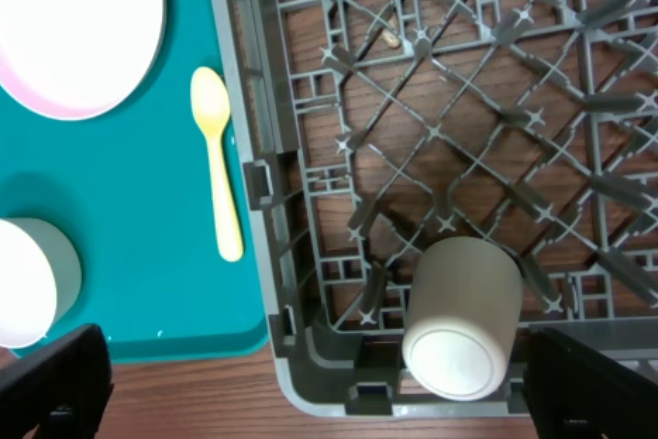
1. To hold on to the part of the grey rack seen at <640, 130> with a single half-width crop, which side should I cut away, left or right? Answer in JSON.
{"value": "left"}
2. If you stood opposite the camera facing the lens, which side is the grey rack seen at <640, 130> on, right or left? Answer in JSON.
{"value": "left"}
